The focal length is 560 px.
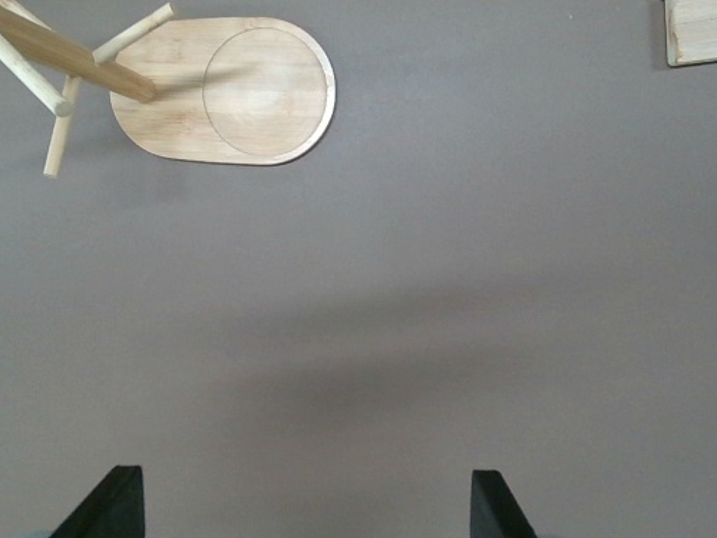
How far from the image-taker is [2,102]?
1.776 feet

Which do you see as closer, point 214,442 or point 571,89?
point 571,89

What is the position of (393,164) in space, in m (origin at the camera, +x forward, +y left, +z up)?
(0.543, -0.034, 0.102)

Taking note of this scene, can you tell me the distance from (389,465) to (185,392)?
0.230m

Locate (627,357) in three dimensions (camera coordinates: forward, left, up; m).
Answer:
(0.568, -0.272, -0.090)

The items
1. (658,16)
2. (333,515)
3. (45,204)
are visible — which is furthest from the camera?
(333,515)

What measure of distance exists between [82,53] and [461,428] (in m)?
0.482

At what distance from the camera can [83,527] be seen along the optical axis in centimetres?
11.5

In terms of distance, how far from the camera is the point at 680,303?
55.8cm

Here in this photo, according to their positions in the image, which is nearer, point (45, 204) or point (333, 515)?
point (45, 204)

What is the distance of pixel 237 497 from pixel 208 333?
18.5 cm

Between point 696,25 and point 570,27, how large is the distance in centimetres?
10.7

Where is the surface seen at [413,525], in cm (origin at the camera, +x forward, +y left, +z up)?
(60.1, -6.0, -27.8)

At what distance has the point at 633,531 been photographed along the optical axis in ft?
1.957

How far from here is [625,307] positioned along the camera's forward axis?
56.0 cm

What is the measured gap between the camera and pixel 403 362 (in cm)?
57.3

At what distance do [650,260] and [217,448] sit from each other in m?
0.485

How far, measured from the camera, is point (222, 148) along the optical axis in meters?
0.536

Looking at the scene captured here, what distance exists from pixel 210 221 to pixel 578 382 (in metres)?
0.409

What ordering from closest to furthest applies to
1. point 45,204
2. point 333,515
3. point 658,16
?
point 658,16 < point 45,204 < point 333,515

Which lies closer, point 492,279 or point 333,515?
point 492,279

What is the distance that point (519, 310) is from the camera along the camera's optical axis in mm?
563

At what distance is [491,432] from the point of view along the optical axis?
1.912 feet
